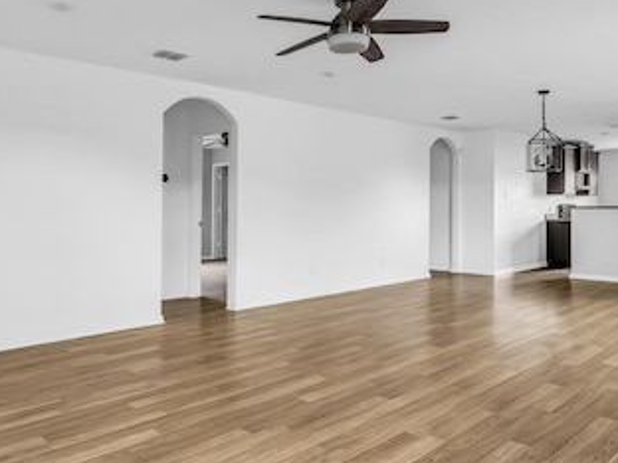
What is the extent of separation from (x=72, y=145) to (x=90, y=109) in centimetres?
38

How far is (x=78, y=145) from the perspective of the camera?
489 cm

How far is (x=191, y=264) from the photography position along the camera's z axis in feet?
23.6

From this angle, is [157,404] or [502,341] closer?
[157,404]

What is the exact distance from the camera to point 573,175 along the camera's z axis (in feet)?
34.9

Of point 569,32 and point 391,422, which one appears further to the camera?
point 569,32

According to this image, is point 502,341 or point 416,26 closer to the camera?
point 416,26

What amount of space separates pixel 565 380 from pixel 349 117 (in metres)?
4.80

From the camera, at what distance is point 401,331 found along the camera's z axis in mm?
5122

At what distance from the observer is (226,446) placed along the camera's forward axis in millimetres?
2694

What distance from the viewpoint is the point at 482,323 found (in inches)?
214

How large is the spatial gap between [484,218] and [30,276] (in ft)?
23.4

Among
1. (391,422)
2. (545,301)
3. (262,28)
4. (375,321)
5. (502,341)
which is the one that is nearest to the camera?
(391,422)

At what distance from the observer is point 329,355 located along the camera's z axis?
434 centimetres

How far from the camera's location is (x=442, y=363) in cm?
407

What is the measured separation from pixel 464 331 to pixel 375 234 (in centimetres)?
305

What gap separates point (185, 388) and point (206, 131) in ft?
13.7

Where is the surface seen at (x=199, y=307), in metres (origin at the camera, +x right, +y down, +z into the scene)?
(-1.32, 0.91, 6.44)

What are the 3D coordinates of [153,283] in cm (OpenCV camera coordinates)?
(-158, 53, 547)

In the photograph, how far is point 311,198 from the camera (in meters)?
7.00

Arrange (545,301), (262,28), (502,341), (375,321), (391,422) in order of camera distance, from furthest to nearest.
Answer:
(545,301) > (375,321) > (502,341) > (262,28) > (391,422)

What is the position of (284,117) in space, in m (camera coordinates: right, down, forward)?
(-0.31, -1.41, 6.62)

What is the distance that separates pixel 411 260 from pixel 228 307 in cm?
347
